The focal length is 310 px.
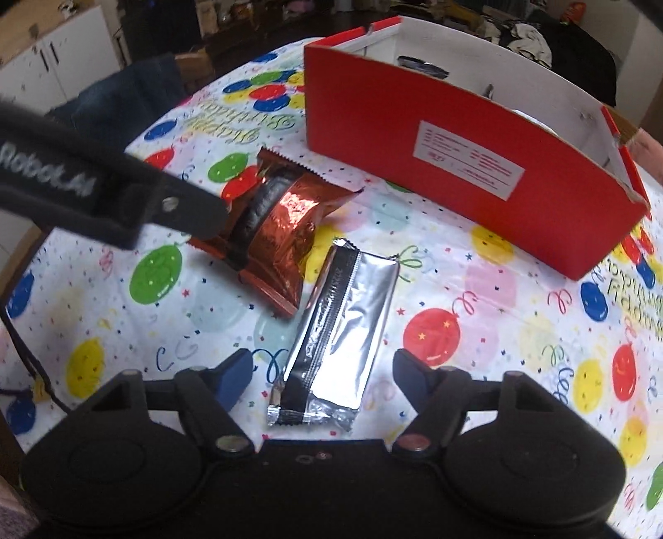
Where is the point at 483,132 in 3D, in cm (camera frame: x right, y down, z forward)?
(10.3, -9.7, 16.4)

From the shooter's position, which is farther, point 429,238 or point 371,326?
point 429,238

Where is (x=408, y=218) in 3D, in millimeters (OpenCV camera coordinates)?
(65, -50, 231)

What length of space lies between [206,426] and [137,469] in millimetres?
21

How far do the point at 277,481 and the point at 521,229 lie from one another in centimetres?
24.2

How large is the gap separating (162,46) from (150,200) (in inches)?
91.21

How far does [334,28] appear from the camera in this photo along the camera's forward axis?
8.357 feet

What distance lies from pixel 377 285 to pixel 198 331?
0.389ft

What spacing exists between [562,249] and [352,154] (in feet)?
0.640

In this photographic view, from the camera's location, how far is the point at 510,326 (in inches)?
7.41

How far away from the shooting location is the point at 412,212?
0.232m

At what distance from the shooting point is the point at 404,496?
0.043 m

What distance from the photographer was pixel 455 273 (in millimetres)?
210

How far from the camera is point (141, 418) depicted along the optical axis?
5.7cm

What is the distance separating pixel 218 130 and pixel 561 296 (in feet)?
1.230

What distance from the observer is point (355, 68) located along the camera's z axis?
0.582 feet

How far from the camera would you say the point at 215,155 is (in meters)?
0.276

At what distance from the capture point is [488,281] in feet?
0.675

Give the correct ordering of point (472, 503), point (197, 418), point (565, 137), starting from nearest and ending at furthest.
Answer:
point (472, 503)
point (197, 418)
point (565, 137)

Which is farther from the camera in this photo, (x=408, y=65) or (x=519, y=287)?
(x=408, y=65)

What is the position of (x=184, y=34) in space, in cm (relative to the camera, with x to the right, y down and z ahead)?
(-99.9, -175.6, 148.2)

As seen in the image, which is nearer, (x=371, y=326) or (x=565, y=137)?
(x=371, y=326)

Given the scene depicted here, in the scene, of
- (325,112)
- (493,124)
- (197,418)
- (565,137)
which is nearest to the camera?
(197,418)
